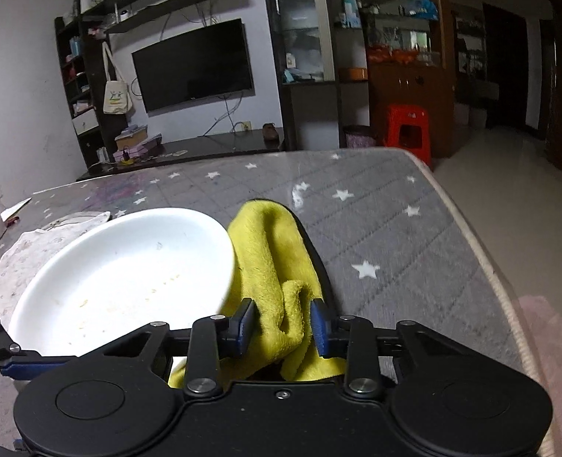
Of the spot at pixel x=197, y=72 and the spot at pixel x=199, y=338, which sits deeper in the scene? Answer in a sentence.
The spot at pixel x=197, y=72 is further away.

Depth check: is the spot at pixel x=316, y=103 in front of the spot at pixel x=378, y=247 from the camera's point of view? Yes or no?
no

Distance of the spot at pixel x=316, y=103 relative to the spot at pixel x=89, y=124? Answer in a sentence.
I get 2.03 metres.

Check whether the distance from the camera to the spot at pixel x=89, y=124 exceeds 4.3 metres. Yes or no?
no

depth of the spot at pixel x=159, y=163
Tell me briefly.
Roughly 1.89 metres from the viewpoint.

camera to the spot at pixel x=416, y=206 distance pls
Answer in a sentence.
That's 0.29 metres.

